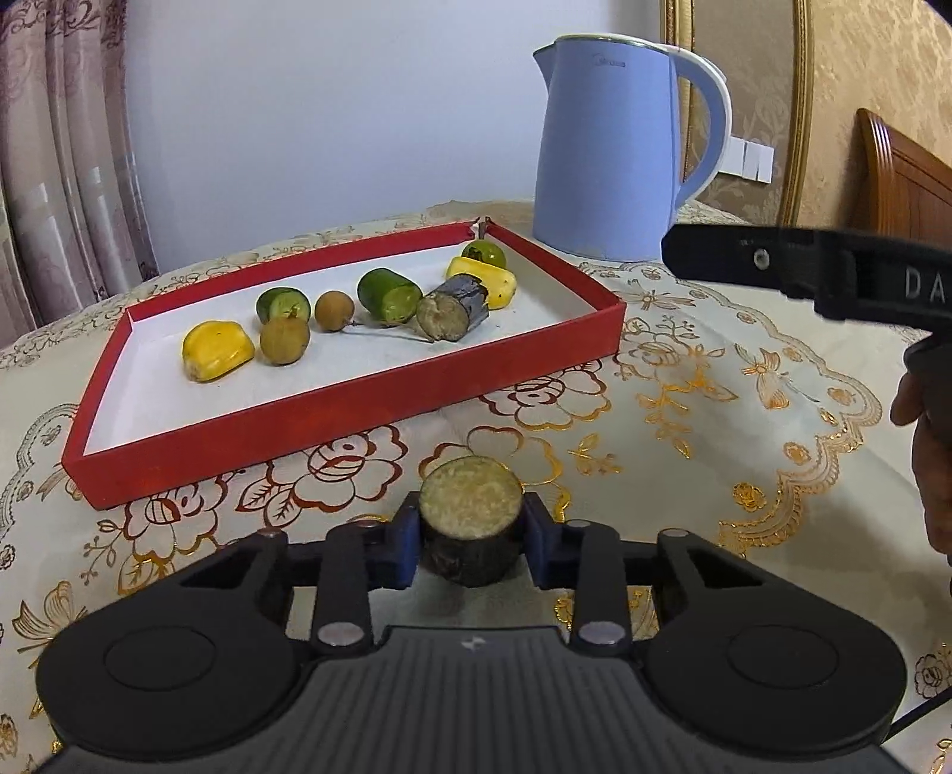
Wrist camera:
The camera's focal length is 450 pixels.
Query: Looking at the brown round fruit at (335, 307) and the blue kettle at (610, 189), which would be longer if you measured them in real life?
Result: the blue kettle
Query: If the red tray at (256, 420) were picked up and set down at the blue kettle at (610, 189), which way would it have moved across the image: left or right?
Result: right
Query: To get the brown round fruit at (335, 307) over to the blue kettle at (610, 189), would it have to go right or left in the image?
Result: right
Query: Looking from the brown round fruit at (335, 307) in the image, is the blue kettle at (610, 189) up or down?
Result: up
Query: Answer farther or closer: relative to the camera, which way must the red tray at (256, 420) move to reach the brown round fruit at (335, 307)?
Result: farther
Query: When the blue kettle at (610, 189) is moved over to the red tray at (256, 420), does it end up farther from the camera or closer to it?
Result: closer
